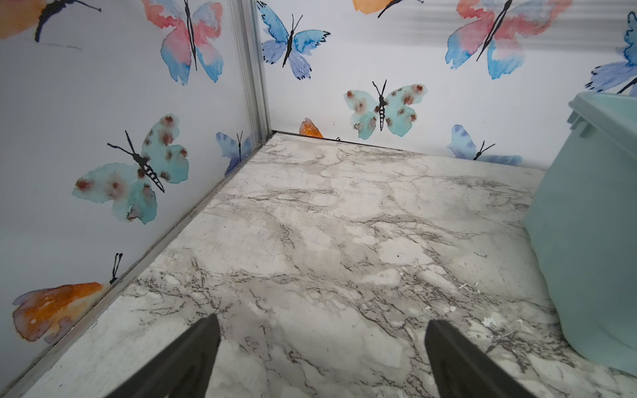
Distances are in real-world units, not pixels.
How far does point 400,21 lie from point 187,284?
0.452 meters

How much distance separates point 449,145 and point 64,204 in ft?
1.827

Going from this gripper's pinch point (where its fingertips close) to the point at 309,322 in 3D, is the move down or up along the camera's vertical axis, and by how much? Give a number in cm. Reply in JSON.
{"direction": "down", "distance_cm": 4.8}

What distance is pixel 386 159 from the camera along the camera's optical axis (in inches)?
16.14

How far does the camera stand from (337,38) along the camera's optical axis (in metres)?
0.385

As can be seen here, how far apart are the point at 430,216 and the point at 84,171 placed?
0.396 m

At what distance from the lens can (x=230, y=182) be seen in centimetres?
34.9

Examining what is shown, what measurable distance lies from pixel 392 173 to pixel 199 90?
329 millimetres

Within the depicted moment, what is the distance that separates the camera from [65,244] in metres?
0.221

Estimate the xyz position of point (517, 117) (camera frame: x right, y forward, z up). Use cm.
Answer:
(33.8, 38.6, 13.9)

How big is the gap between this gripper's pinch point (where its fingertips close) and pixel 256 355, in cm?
11.5

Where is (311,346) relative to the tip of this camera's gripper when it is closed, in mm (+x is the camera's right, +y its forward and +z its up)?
(-8, 87, -59)

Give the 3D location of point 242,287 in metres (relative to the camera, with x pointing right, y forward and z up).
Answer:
(-0.077, 0.219, -0.078)

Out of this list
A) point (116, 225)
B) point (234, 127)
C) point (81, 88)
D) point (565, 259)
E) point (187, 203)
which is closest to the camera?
point (565, 259)

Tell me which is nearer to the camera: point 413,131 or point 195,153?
point 195,153

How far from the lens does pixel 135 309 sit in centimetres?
20.1

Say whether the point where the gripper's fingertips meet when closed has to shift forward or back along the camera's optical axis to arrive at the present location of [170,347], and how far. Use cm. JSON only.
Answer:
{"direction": "back", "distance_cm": 2.1}

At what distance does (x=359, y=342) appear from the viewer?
185 mm

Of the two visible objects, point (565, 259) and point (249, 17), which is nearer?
point (565, 259)

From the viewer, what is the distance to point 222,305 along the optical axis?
205 millimetres

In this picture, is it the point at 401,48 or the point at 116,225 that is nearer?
the point at 116,225

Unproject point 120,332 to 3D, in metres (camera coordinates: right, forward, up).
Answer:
(-0.168, 0.186, -0.102)

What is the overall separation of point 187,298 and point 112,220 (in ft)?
0.469

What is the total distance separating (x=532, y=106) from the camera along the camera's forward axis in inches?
14.64

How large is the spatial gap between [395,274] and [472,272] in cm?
8.3

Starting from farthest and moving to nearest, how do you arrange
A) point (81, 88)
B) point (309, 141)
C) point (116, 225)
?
point (309, 141), point (116, 225), point (81, 88)

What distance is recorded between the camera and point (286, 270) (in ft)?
0.768
